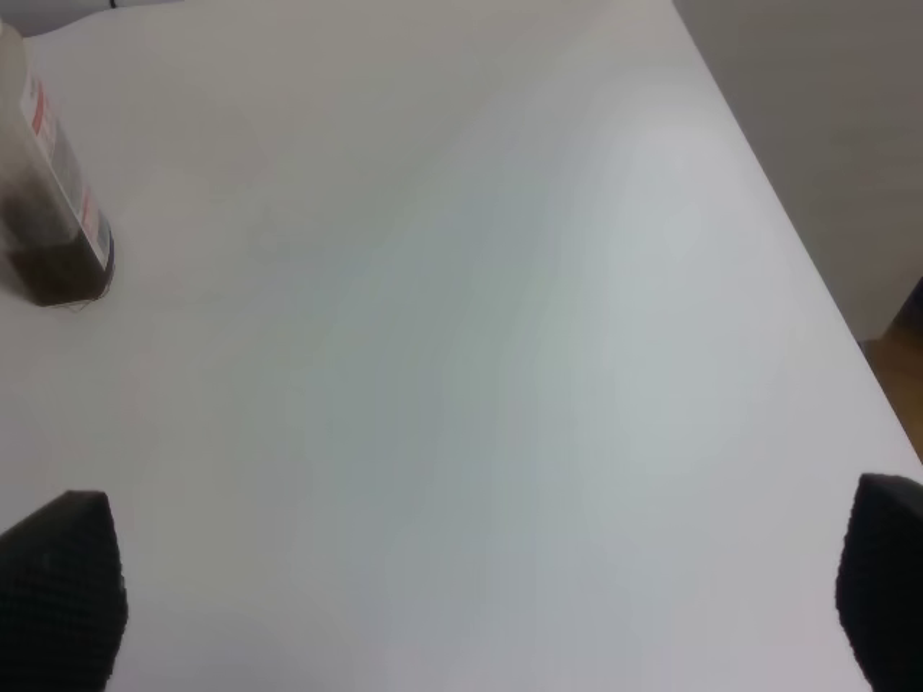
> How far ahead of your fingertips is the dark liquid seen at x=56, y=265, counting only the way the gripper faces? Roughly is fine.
32cm
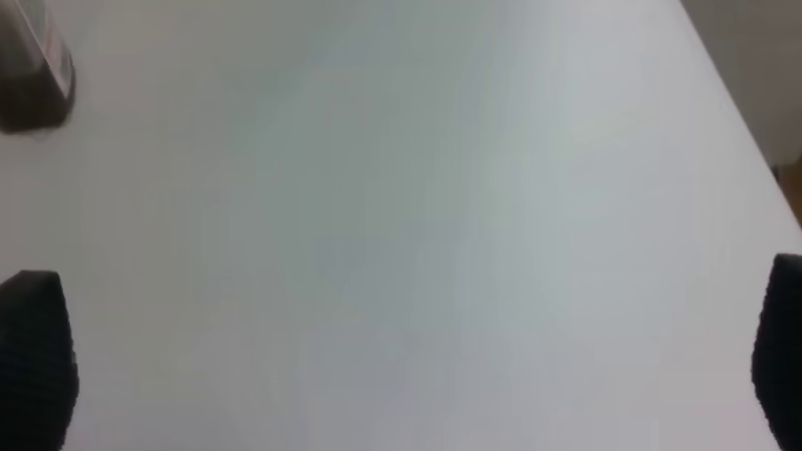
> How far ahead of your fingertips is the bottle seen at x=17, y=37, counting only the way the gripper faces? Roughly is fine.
30cm
